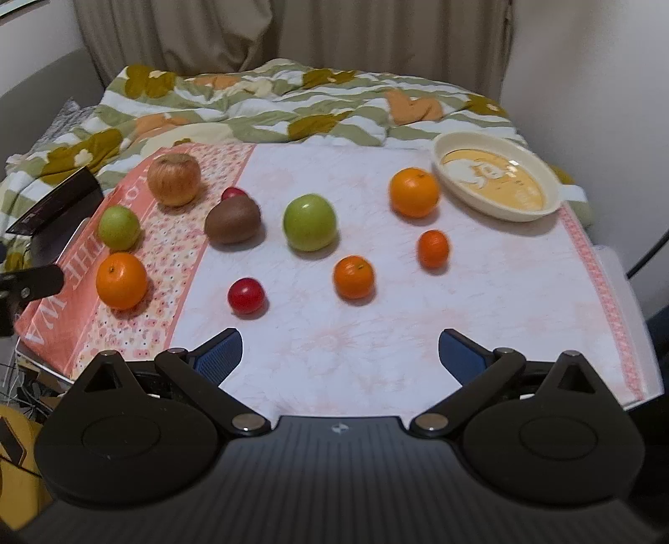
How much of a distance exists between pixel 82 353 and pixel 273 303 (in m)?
0.209

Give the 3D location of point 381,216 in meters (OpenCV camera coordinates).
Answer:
(0.048, -0.047, 0.349)

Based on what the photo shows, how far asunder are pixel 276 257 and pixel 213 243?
0.246 feet

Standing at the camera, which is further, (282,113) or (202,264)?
(282,113)

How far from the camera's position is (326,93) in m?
1.025

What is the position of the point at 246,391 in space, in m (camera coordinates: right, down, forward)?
(-0.072, 0.103, 0.219)

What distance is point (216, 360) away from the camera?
10.5cm

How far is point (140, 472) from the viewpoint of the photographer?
36mm

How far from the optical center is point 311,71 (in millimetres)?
1147

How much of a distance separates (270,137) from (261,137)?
0.085 ft

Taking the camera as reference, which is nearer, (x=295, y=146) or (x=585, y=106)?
(x=295, y=146)

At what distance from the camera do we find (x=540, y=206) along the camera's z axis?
36.4 centimetres

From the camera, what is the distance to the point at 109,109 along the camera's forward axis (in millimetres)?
850

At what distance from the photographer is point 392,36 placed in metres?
1.179

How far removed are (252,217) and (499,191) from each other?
31.8 cm

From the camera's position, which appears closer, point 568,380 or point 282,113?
point 568,380

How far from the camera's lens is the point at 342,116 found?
0.890 meters
